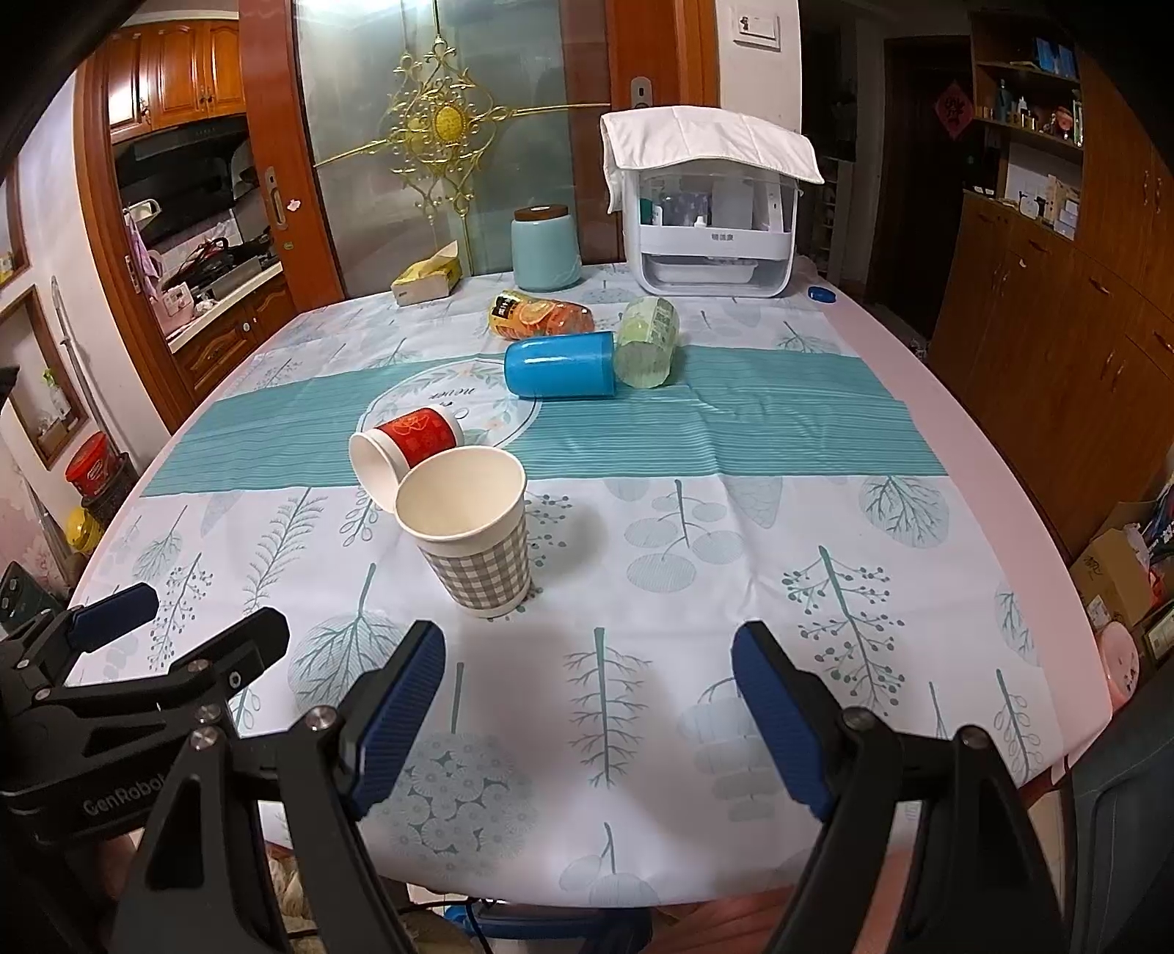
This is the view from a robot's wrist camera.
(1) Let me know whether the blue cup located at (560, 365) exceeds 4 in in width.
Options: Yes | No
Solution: No
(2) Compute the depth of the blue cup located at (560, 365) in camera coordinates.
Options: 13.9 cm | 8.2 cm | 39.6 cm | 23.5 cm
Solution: 39.6 cm
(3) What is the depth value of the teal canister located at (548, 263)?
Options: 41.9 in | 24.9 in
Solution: 24.9 in
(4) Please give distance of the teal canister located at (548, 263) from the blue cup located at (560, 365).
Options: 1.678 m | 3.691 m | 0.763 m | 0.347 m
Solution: 0.347 m
